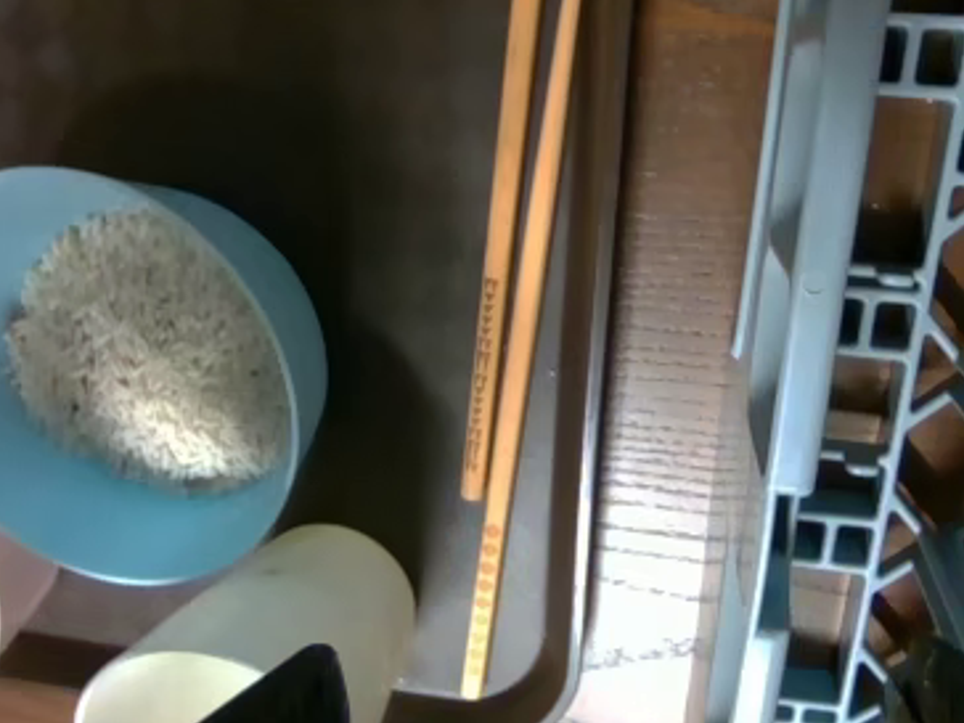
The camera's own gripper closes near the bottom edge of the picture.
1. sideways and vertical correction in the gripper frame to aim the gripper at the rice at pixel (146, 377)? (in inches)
The sideways and vertical offset from the gripper's axis to the rice at pixel (146, 377) is 5.6 inches left and 1.2 inches down.
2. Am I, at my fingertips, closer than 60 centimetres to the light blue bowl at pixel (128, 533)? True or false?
True.
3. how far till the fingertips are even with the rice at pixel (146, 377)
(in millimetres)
The fingertips would draw even with the rice at pixel (146, 377) after a forward move of 170 millimetres.
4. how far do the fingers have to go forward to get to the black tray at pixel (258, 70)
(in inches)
To be level with the black tray at pixel (258, 70), the gripper must still advance 7.3 inches.
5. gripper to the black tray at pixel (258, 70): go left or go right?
Measured against the claw, the black tray at pixel (258, 70) lies left.
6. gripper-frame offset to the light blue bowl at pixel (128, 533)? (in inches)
The hand-frame displacement from the fingertips to the light blue bowl at pixel (128, 533) is 5.9 inches left, 3.0 inches down and 6.0 inches forward.
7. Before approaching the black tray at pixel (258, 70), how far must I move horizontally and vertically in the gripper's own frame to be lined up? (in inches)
The sideways and vertical offset from the gripper's axis to the black tray at pixel (258, 70) is 3.9 inches left and 2.2 inches up.
